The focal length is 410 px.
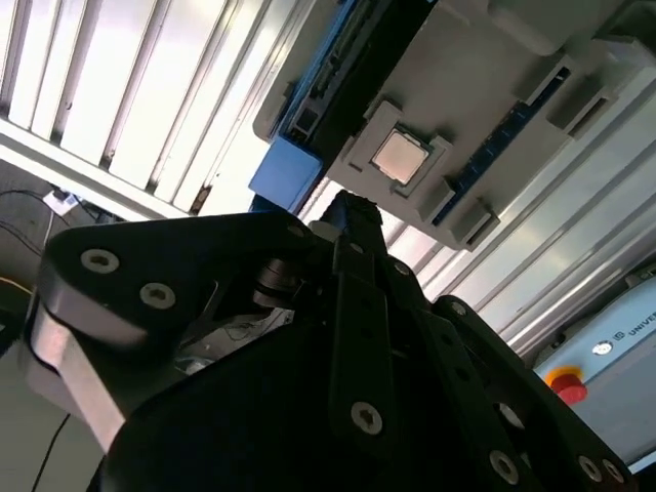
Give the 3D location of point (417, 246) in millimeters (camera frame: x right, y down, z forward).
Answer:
(82, 2, 366)

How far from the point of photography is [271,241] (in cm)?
10.5

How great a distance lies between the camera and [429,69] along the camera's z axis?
27.9 cm

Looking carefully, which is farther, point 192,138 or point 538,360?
point 538,360

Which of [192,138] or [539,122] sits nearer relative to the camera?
[539,122]

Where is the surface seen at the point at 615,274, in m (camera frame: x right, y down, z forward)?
(0.272, 0.028, 0.377)

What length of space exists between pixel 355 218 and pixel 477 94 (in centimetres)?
20.0

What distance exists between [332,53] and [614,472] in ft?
0.466

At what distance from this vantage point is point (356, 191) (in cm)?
33.1

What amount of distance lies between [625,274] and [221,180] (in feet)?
1.241

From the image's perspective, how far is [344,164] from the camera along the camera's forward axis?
12.06 inches

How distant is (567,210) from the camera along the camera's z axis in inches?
13.54

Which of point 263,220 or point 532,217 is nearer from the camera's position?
point 263,220

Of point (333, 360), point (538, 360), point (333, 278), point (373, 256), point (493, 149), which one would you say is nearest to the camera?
point (333, 360)

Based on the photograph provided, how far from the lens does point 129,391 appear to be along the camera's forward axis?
6.6 cm

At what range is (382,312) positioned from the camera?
0.092 metres

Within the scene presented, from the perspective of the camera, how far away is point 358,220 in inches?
5.52

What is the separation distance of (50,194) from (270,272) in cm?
142.9

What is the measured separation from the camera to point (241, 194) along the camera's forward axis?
345 mm

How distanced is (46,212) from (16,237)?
114 millimetres

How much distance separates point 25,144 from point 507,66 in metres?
0.372

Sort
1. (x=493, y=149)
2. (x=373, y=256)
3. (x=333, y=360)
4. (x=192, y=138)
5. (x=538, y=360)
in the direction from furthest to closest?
1. (x=538, y=360)
2. (x=192, y=138)
3. (x=493, y=149)
4. (x=373, y=256)
5. (x=333, y=360)

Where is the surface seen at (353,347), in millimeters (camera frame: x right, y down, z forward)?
(5, 20, 77)
